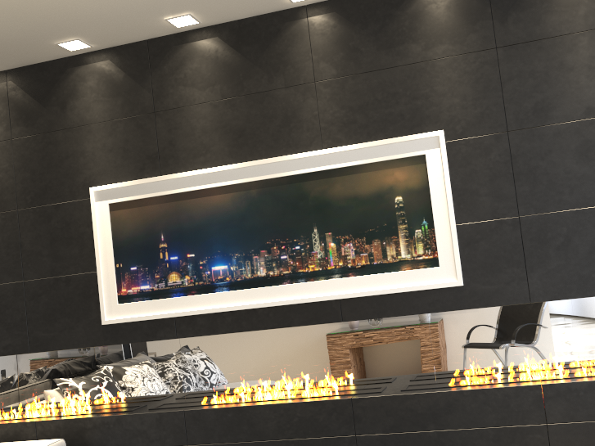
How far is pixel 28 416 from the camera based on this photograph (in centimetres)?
451

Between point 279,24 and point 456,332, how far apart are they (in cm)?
197

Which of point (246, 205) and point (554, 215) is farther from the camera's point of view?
point (246, 205)

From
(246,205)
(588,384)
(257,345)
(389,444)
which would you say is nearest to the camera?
(588,384)

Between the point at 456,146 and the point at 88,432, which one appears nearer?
the point at 456,146

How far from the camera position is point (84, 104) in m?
4.36

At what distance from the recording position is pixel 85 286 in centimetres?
429

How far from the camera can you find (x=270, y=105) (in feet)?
13.2

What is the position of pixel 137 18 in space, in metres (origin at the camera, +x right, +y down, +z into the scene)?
(-0.86, -1.10, 3.95)

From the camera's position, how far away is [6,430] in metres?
4.39

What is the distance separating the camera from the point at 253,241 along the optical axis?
13.1 ft

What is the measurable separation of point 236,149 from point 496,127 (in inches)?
55.6

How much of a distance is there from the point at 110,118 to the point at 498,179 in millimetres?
2243

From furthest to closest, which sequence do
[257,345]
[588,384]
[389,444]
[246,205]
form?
[257,345] → [246,205] → [389,444] → [588,384]

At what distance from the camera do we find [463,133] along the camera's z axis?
3.71 m

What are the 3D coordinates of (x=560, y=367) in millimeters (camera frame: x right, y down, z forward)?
(1349, 744, 3679)

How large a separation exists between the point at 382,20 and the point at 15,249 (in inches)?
101

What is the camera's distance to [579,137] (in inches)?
140

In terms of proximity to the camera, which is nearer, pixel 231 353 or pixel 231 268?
pixel 231 268

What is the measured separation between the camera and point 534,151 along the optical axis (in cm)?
361

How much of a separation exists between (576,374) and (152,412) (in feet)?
7.62

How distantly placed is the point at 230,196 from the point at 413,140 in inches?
41.6

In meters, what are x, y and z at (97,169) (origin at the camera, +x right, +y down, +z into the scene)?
(-1.17, -0.31, 4.31)
